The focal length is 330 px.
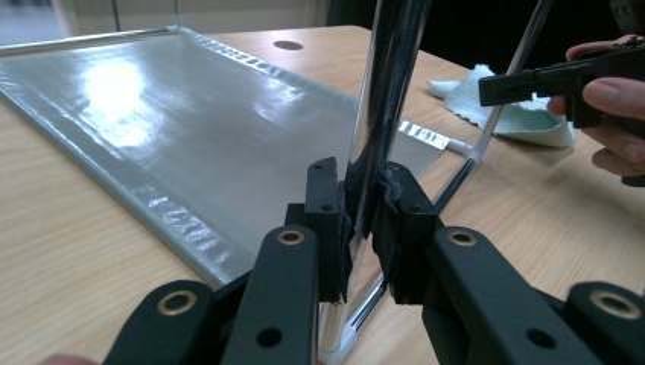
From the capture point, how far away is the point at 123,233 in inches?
7.79

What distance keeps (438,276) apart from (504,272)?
0.044 ft

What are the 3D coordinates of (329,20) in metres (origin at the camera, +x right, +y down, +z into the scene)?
(0.035, -0.826, 1.674)

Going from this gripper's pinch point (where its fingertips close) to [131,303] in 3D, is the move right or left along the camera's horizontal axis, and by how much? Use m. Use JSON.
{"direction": "left", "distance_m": 0.105}

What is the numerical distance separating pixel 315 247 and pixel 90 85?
37.6 centimetres

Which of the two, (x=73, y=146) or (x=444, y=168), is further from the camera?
(x=444, y=168)

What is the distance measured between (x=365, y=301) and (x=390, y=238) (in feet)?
0.370

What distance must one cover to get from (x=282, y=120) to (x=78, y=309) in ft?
0.756

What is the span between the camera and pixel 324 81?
17.34 inches

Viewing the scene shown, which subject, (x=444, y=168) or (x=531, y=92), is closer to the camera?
(x=531, y=92)

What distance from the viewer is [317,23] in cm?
190.3

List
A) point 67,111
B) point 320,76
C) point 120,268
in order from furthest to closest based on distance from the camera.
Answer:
point 320,76 → point 67,111 → point 120,268

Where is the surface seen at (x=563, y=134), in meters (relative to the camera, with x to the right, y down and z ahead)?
(0.271, -0.054, 0.367)

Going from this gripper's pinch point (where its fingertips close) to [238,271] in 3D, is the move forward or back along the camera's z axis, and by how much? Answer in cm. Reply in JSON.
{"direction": "forward", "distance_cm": 7.5}

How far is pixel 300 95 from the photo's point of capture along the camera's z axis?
0.393m

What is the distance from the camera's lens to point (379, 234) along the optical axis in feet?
0.307

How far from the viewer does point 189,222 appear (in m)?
0.212

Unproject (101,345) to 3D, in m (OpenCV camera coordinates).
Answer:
(-0.100, 0.074, 0.147)

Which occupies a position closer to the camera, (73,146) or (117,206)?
(117,206)

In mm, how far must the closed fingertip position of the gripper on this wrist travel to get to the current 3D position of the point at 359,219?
17

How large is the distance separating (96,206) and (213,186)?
0.243ft

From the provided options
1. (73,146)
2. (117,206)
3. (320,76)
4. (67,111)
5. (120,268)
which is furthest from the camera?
(320,76)

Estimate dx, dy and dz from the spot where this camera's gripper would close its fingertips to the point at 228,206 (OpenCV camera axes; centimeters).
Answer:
(-7.4, 0.9, 11.5)

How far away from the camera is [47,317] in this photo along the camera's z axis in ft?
0.505

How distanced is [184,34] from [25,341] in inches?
19.31

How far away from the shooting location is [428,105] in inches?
16.68

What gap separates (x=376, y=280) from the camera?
0.197m
